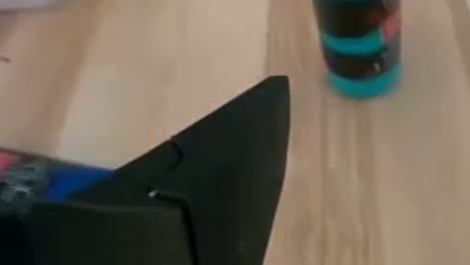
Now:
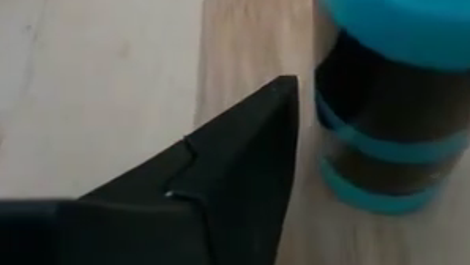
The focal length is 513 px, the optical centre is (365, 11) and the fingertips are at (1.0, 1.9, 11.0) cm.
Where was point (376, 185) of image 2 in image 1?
[352, 73]
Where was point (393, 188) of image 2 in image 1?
[363, 74]
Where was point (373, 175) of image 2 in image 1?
[347, 65]
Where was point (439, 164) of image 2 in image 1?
[381, 53]
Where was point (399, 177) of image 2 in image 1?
[362, 64]
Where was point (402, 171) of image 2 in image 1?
[362, 59]
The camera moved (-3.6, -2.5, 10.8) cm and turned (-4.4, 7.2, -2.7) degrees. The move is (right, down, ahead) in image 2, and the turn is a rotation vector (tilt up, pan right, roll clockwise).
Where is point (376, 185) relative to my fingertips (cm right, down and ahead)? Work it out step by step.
Same point in image 1: (352, 73)
Lens distortion: small
With the camera's turn undone = (352, 73) rotated by (4.4, -7.2, 2.7) degrees = (285, 32)
Parallax in y = 32 - 185 = -153 px
Pixels from centre = 32 - 11 = 21 px
Depth = (focal length * move down - pixels from centre * move ahead) / parallax = (513 * (-2.5) - 21 * 10.8) / (-153) = (-1282.5 - 226.8) / (-153) = -1509.3 / (-153) = 9.9 cm
Right of the camera = (x - centre x) * depth / focal length = (376 - 365) * 9.9 / 513 = 0.2 cm
Down from the camera = (y - centre y) * depth / focal length = (185 - 11) * 9.9 / 513 = 3.4 cm
Offset = (right, down, depth) - fingertips = (0.2, 3.4, 9.9) - (1.0, 1.9, 11.0) = (-0.8, 1.5, -1.1) cm
Between the fingers? yes
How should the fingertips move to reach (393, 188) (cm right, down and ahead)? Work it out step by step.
Same point in image 1: (363, 74)
Lens distortion: small
With the camera's turn undone = (363, 74) rotated by (4.4, -7.2, 2.7) degrees = (296, 33)
Parallax in y = 33 - 188 = -155 px
Pixels from centre = 33 - 11 = 22 px
Depth = (focal length * move down - pixels from centre * move ahead) / parallax = (513 * (-2.5) - 22 * 10.8) / (-155) = (-1282.5 - 237.6) / (-155) = -1520.1 / (-155) = 9.8 cm
Right of the camera = (x - centre x) * depth / focal length = (393 - 365) * 9.8 / 513 = 0.5 cm
Down from the camera = (y - centre y) * depth / focal length = (188 - 11) * 9.8 / 513 = 3.4 cm
Offset = (right, down, depth) - fingertips = (0.5, 3.4, 9.8) - (1.0, 1.9, 11.0) = (-0.5, 1.5, -1.2) cm
Between the fingers? maybe
